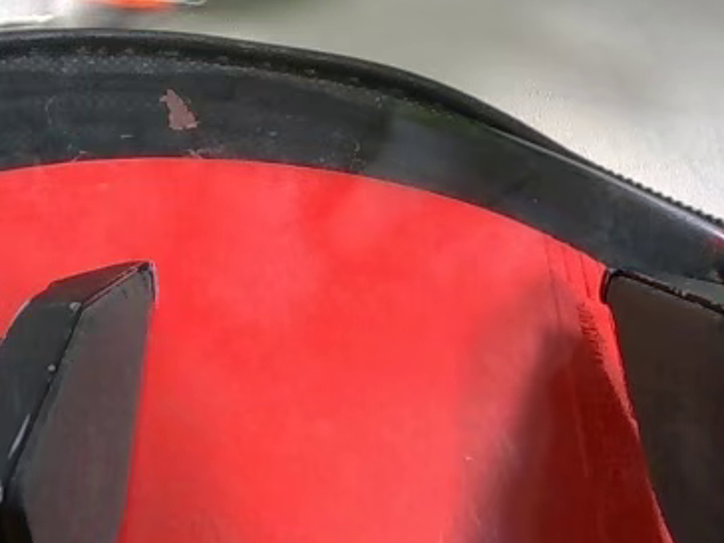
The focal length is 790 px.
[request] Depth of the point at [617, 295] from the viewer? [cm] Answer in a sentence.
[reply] Its depth is about 11.1 centimeters.
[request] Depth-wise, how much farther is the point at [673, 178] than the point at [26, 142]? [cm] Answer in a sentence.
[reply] Depth difference is 3.9 centimeters.
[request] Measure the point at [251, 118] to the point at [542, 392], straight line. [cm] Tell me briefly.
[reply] roughly 6.2 centimeters
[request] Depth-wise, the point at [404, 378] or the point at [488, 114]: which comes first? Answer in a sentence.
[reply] The nearer one is the point at [404, 378].
